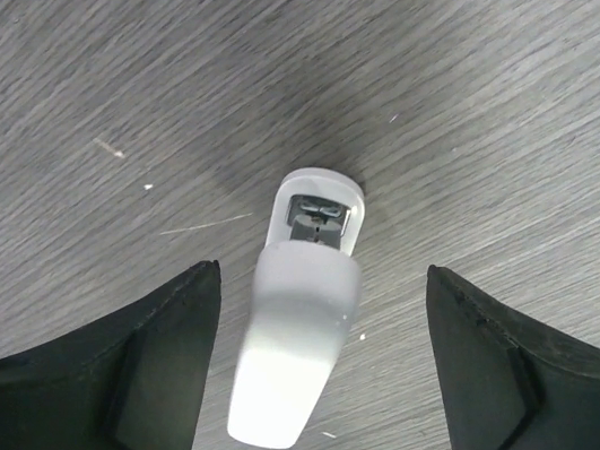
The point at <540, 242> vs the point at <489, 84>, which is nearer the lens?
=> The point at <489, 84>.
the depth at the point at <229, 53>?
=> Approx. 5.7 in.
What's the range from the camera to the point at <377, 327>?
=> Approx. 7.8 in.
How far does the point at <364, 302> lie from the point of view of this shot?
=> Approx. 7.5 in.
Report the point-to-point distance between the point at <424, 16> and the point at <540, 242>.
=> Approx. 3.5 in.
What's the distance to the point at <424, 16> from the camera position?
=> Approx. 5.2 in.
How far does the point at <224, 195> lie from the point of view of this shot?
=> Approx. 6.7 in.
